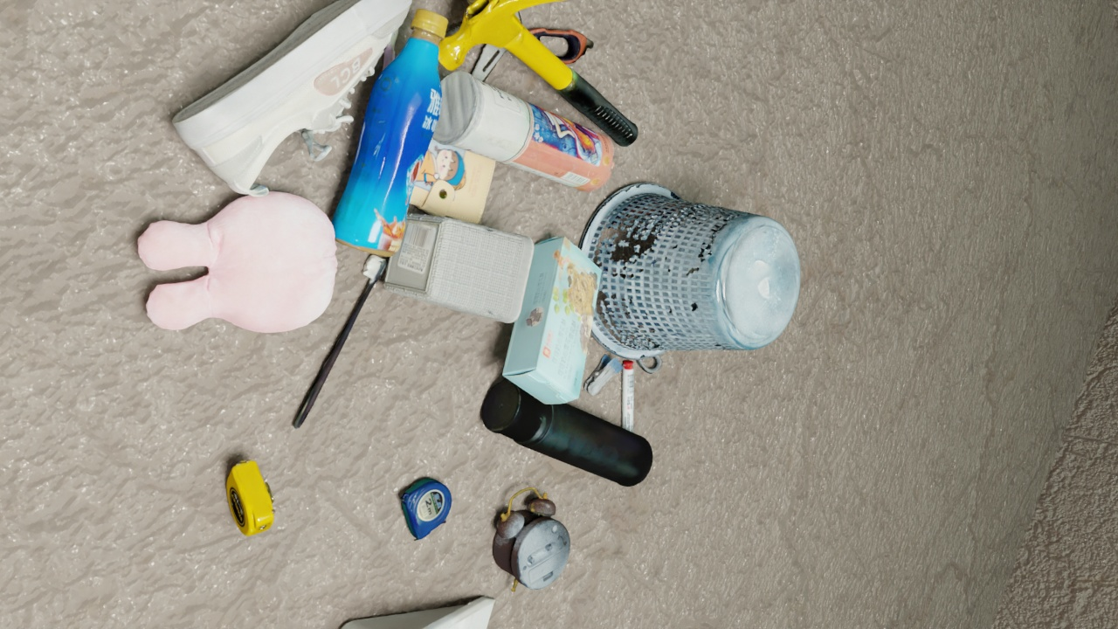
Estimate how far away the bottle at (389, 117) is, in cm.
72.3
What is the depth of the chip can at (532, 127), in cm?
83.5
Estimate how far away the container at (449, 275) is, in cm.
78.7
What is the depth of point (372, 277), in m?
0.750
